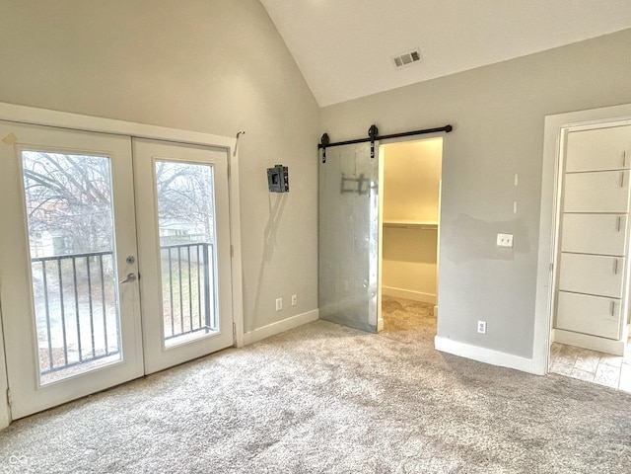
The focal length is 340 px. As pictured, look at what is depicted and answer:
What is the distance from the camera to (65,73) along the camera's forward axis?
238cm

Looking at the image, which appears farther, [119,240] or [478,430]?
[119,240]

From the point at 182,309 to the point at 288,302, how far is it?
126 cm

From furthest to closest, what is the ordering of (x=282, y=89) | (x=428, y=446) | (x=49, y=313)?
(x=282, y=89) → (x=49, y=313) → (x=428, y=446)

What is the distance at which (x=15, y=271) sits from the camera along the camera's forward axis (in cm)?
227

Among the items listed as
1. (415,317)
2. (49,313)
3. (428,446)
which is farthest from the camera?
(415,317)

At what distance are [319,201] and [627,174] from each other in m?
3.05

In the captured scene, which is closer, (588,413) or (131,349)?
(588,413)

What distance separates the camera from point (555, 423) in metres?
2.28

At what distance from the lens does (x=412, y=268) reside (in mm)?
5340

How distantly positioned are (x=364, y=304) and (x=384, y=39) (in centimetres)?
274

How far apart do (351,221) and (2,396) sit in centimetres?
328

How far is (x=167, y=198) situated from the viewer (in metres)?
2.98

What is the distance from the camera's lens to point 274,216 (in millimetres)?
3834

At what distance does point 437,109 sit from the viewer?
11.0 ft

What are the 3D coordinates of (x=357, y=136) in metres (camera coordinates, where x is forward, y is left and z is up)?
(3.95, -0.48, 1.15)

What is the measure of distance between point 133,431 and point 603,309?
420cm

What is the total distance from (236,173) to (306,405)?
218 centimetres

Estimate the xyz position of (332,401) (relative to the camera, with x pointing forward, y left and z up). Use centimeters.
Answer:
(256, -13, -122)

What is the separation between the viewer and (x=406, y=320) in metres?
4.41

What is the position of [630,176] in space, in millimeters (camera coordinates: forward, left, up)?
(3164, -2891, 556)

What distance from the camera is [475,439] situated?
2119mm

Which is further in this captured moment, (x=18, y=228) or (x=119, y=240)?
(x=119, y=240)
